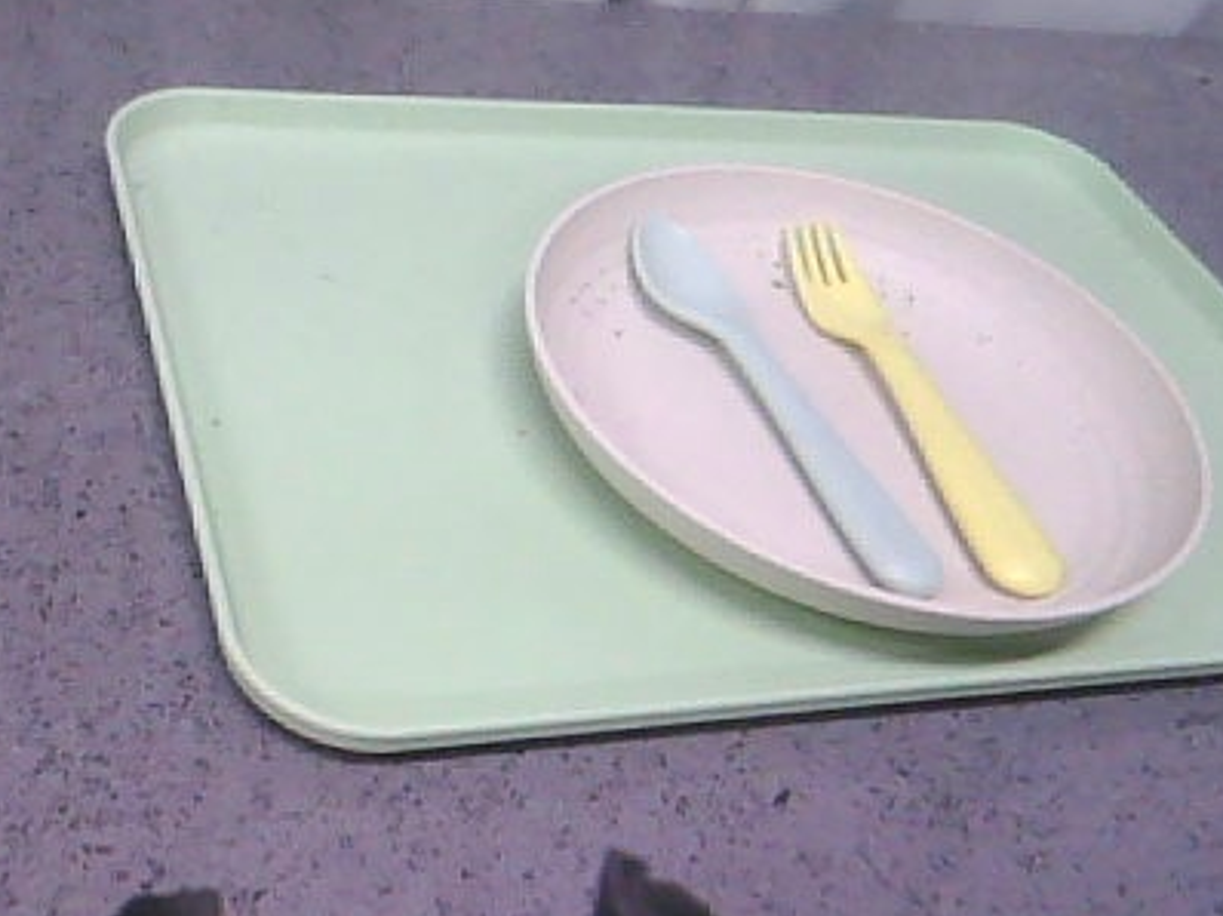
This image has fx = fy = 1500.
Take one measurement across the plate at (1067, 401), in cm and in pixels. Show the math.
Actual span: about 19.5 cm
Edge pixels: (530, 269), (1198, 536)
Span in the image = sqrt((1198 - 530)^2 + (536 - 269)^2) = 719 px
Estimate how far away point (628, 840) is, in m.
0.338
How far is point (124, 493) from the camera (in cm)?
38.0
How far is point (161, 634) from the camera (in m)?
0.352
